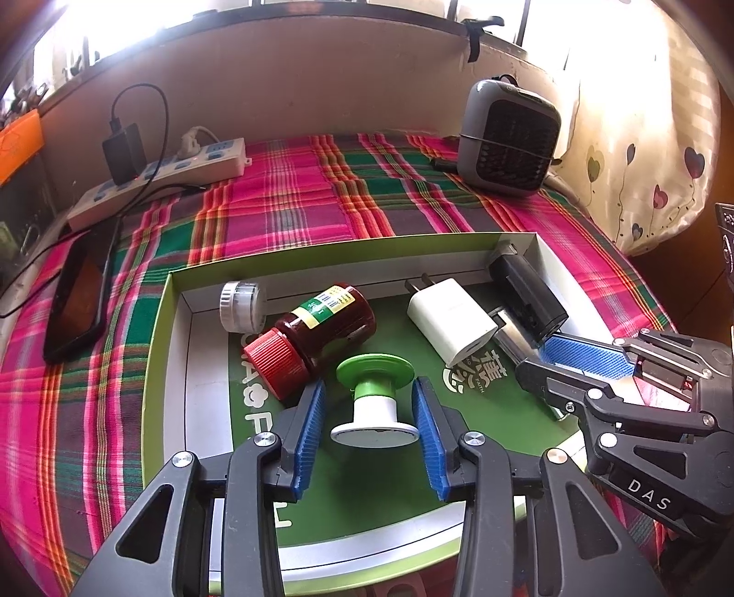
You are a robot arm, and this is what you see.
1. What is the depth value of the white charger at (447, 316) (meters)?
0.139 m.
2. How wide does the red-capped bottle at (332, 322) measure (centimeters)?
2.7 cm.
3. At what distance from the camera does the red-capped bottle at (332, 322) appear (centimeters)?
11.8 cm.
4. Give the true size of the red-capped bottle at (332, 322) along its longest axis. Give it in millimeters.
55 mm.
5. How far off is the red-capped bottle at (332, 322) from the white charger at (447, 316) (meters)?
0.059 m.
